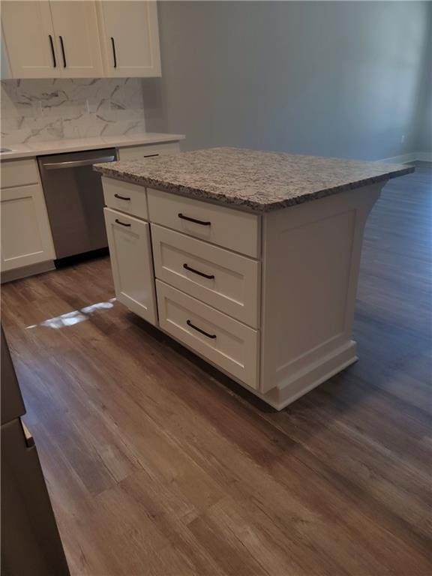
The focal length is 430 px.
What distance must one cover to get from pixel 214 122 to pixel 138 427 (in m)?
3.50

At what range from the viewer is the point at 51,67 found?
3.01 metres

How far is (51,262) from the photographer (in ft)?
10.6

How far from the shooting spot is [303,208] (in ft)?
4.88

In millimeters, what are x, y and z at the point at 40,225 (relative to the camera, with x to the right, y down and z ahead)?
(-1259, -448, 3053)

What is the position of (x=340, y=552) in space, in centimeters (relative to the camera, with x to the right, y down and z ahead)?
(35, 75, 121)

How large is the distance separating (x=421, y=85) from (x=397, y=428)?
23.3ft

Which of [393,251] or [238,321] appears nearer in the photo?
[238,321]

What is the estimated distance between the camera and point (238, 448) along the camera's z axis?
5.20 ft

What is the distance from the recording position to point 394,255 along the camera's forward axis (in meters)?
3.34

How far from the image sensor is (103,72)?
3.26 m

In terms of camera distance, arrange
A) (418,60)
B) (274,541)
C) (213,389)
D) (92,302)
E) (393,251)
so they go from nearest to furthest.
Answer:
(274,541) < (213,389) < (92,302) < (393,251) < (418,60)

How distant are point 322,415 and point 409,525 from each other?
510 millimetres

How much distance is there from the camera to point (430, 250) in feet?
11.3

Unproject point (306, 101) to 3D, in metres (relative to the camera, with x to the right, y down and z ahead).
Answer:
(1.10, -2.26, 5.18)

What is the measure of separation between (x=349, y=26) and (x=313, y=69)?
837 millimetres

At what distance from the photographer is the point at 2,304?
9.11ft

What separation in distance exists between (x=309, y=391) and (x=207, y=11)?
3725mm

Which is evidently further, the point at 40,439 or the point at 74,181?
the point at 74,181

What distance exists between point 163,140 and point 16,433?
310 cm

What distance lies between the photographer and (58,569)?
0.93m

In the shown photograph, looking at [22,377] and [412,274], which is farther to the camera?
[412,274]

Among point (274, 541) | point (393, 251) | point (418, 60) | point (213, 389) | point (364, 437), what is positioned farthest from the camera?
point (418, 60)
